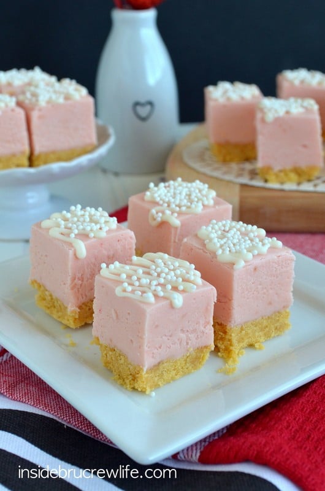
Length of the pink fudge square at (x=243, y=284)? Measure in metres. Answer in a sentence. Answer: Measured along its longest side, the pink fudge square at (x=243, y=284) is about 0.043m.
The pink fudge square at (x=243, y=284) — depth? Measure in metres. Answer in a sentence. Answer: The pink fudge square at (x=243, y=284) sits 0.353m from the camera.
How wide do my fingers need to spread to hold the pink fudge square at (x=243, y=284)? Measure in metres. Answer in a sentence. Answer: The physical width of the pink fudge square at (x=243, y=284) comes out to 0.026m.
